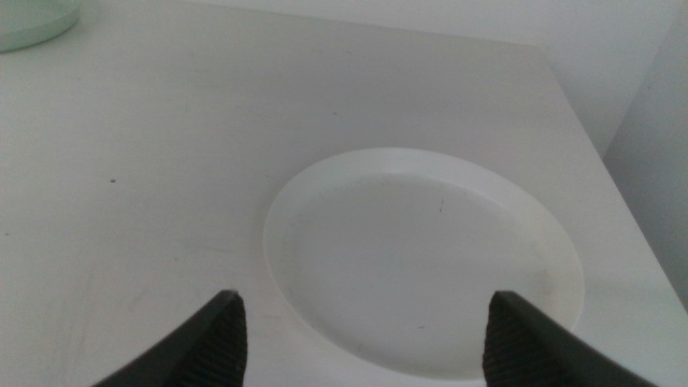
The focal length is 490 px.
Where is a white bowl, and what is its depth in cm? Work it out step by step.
Location: (425, 264)
Edge pixels: (266, 224), (582, 303)
Span in pixels = sqrt((582 - 266)**2 + (303 - 224)**2) = 326 px
Physical span ~ 18.7 cm
Depth = focal length * physical span / span in pixels = 490 * 18.7 / 326 = 28.1 cm
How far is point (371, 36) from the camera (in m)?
0.580
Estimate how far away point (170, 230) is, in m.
0.304
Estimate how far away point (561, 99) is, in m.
0.503
